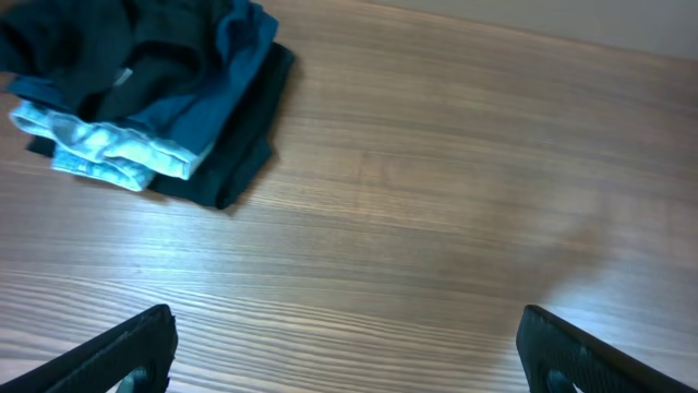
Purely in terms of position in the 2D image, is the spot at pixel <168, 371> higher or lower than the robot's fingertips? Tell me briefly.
In the 2D image, the spot at pixel <168, 371> appears lower than the robot's fingertips.

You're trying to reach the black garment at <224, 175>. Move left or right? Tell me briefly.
Left, judging by the image.

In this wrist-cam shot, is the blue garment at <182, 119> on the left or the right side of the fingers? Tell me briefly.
Going by the photo, left.

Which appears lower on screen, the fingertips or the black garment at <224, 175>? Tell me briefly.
The fingertips are lower in the camera image.

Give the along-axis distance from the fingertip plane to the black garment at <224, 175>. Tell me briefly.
Approx. 13.0 inches.

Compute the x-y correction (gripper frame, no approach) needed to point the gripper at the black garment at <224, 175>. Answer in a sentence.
You'd move 6.1 inches to the left and 3.7 inches down.

